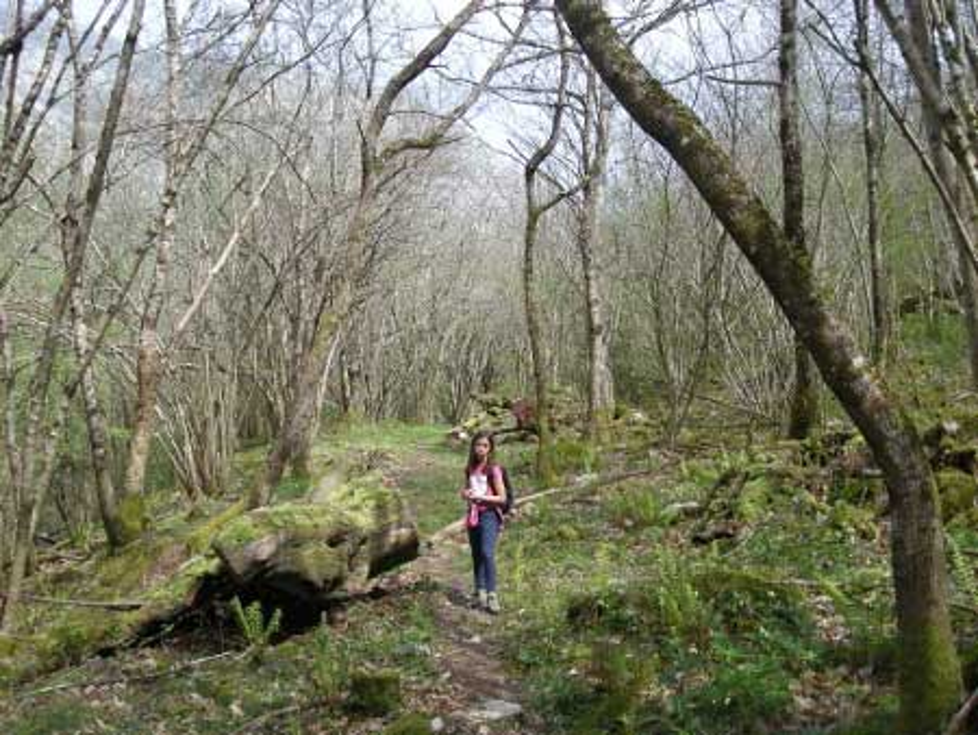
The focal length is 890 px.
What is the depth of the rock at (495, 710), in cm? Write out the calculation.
Opposite edges: (469, 712), (522, 709)
Actual span: about 28.6 cm
Span in pixels = sqrt((522 - 469)^2 + (712 - 709)^2) = 53 px
Depth = focal length * actual span / span in pixels = 890 * 28.6 / 53 = 480.3 cm
